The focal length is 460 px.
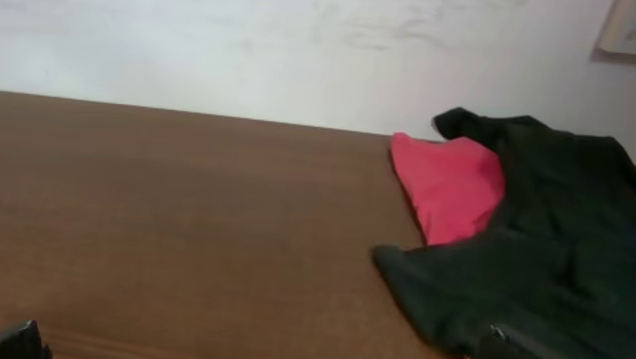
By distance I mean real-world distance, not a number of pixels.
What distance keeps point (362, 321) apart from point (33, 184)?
32.9 cm

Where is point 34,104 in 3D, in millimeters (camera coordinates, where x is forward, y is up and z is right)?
(564, 99, -373)

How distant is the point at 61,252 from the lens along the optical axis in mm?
341

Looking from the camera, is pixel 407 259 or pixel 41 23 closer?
pixel 407 259

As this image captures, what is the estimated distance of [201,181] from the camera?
0.46 meters

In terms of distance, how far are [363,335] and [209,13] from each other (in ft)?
1.37

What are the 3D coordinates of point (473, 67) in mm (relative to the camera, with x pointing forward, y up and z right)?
(595, 138, 188)

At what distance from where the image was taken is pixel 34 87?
59.0 centimetres

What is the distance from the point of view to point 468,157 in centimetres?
55.9

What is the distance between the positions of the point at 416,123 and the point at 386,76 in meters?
0.08

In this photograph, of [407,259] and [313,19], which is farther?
[313,19]

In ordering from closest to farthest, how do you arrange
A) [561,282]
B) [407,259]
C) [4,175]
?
1. [561,282]
2. [407,259]
3. [4,175]

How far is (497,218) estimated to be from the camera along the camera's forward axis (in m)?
0.45

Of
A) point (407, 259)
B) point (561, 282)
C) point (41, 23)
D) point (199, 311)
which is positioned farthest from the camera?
point (41, 23)

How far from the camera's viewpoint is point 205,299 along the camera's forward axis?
0.33m

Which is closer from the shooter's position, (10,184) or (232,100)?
(10,184)

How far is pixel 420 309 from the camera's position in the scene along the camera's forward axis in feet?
1.12

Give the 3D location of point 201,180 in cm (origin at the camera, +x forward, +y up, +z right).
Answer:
(46.6, -0.1, -12.1)

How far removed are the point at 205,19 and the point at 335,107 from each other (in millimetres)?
200

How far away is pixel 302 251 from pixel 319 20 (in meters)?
0.30

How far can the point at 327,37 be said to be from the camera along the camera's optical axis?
571mm

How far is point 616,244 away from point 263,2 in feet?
1.40

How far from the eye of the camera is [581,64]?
1.958 ft
